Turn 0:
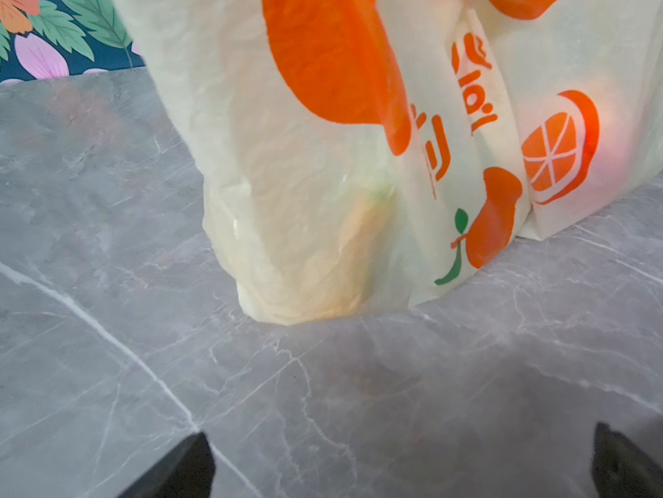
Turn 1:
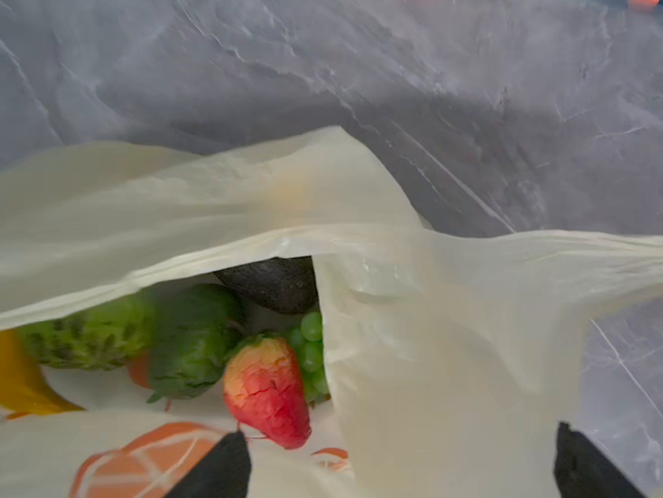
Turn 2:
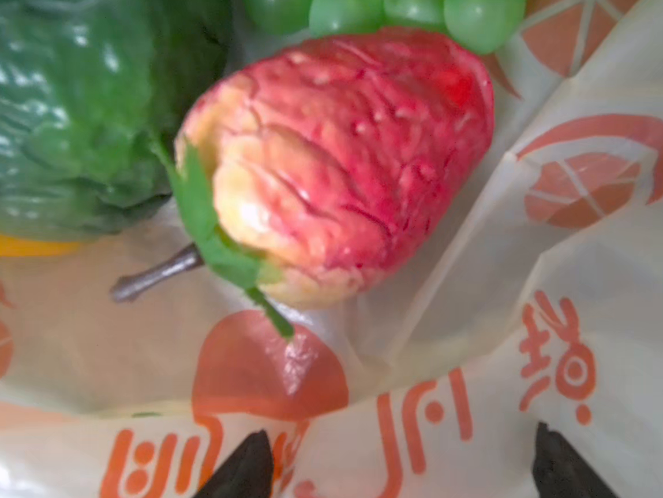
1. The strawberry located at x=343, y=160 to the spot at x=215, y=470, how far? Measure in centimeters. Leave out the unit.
6.3
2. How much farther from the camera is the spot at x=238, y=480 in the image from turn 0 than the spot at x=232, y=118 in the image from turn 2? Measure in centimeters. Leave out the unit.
10.4
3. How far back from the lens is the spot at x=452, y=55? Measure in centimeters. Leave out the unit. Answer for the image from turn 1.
35.1
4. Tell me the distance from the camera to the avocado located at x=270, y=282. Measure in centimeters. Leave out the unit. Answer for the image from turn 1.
27.6
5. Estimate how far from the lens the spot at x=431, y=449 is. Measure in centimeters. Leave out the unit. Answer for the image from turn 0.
16.0
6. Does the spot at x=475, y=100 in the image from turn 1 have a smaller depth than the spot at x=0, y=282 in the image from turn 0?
no
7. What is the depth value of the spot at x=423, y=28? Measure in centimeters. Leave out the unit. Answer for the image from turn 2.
8.6
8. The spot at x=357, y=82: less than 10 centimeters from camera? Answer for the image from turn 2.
yes
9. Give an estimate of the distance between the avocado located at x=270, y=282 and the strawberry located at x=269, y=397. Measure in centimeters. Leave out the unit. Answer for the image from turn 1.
6.9
